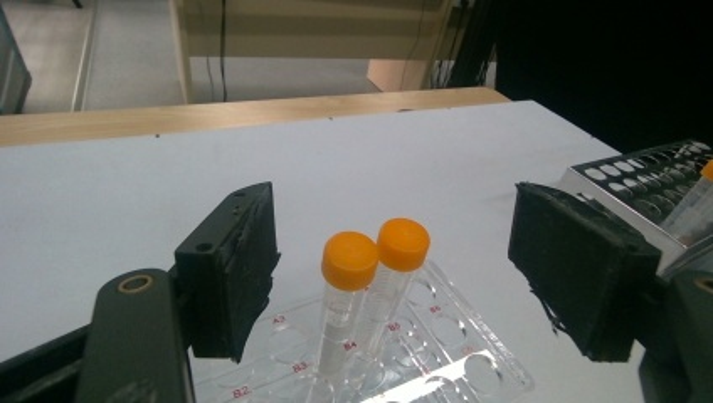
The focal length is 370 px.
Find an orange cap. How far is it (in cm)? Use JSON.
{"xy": [350, 257], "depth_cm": 13.2}
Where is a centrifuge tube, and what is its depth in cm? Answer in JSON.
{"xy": [686, 224], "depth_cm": 26.6}
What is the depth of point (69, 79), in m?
1.797
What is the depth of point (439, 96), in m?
0.639
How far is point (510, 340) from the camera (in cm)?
26.1
